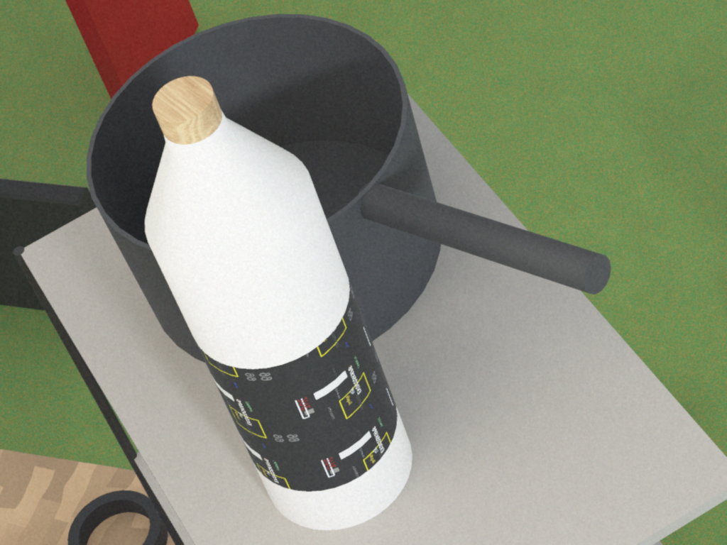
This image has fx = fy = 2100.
Q: At what distance from the camera does the bottle near column 273, row 314 appear? Reply in plain English.
A: It's 1.05 m away.
Q: does pixel column 80, row 535 sit closer to the lens than pixel column 717, row 192 does
A: Yep
Q: What's the distance from my viewpoint to pixel column 404, row 401? Reply in plain English.
A: Looks like 1.25 m.
Q: What's farther from the viewpoint: pixel column 390, row 443 or pixel column 96, row 455? Reply in plain English.
A: Pixel column 96, row 455 is the farther one.
Q: Let me know whether pixel column 311, row 103 is farther from the camera than 0.6 m.
A: Yep
Q: Tell me how far into the scene pixel column 509, row 361 sits, measured from the camera. Reply in plain English.
A: About 1.25 m from the camera.
